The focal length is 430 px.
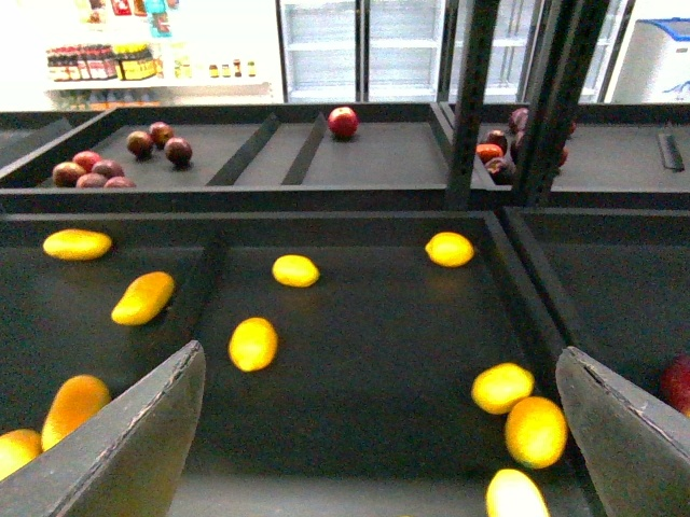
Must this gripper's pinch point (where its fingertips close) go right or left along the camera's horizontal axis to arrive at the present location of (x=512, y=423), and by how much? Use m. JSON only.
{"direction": "right", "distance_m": 0.182}

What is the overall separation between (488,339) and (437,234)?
259 millimetres

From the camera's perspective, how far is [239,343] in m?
0.611

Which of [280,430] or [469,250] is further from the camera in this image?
[469,250]

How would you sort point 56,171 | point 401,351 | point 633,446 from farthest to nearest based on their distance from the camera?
point 56,171 → point 401,351 → point 633,446

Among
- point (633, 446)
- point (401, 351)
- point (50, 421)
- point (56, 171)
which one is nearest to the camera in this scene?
point (633, 446)

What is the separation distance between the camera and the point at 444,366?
2.058 feet

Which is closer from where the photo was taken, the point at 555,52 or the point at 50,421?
the point at 50,421

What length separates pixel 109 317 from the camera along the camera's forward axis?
72.2 centimetres

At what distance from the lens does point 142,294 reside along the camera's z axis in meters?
0.704

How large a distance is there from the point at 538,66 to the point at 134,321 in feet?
2.667

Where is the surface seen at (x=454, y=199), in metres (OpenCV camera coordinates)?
(0.218, -0.128, 0.857)

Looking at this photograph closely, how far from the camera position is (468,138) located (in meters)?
0.800

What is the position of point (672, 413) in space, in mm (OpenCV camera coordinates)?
(58, 27, 76)

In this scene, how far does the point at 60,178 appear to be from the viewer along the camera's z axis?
3.540ft

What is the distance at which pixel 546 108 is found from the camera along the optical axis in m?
0.763

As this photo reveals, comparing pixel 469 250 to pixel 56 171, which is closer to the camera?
pixel 469 250

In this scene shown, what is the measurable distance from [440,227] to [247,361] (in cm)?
46.4

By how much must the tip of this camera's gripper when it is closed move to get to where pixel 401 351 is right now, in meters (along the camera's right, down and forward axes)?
(0.078, 0.112, 0.557)

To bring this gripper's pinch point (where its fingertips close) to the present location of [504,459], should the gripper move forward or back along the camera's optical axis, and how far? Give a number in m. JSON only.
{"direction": "forward", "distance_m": 0.392}

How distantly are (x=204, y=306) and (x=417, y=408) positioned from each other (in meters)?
0.395

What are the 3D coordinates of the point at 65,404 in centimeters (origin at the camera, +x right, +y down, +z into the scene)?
(-33.2, 16.7, 50.4)

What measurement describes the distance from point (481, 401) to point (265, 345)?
300 mm

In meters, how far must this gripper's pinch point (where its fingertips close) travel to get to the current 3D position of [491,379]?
0.494

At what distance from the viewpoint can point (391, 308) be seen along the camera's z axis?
0.744 m

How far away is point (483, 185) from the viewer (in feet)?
2.911
